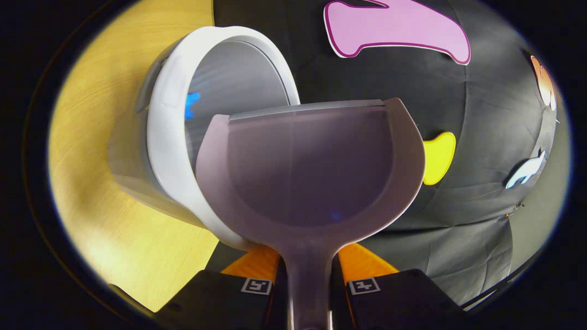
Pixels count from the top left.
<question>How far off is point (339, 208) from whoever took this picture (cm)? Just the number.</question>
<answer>13.8</answer>
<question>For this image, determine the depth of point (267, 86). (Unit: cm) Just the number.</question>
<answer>21.8</answer>
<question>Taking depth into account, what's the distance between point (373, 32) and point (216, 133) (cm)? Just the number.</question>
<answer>34.1</answer>
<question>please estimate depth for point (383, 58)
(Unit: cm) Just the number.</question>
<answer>24.8</answer>
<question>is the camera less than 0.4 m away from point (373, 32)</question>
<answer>Yes</answer>
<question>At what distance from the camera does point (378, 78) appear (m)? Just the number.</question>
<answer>0.279</answer>
